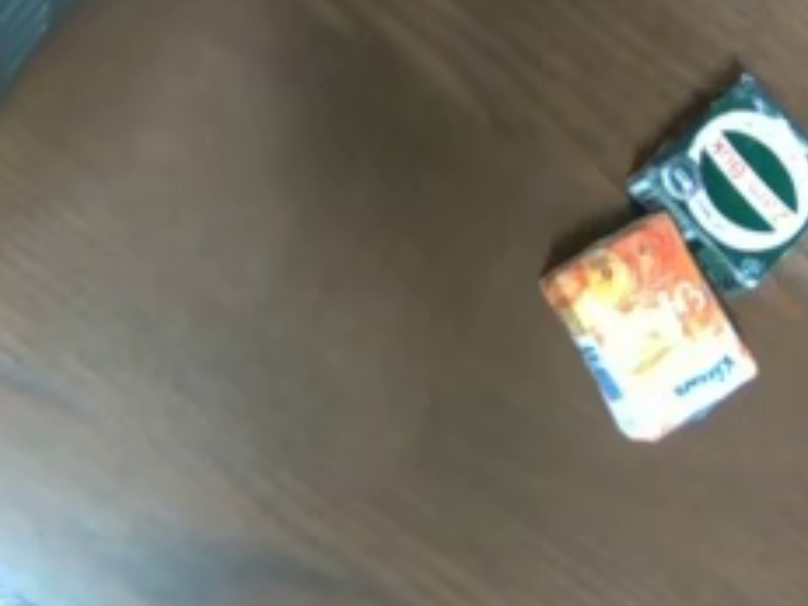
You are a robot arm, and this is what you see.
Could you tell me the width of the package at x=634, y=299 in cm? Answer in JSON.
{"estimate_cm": 5.5}
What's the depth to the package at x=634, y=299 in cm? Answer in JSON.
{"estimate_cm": 42.9}
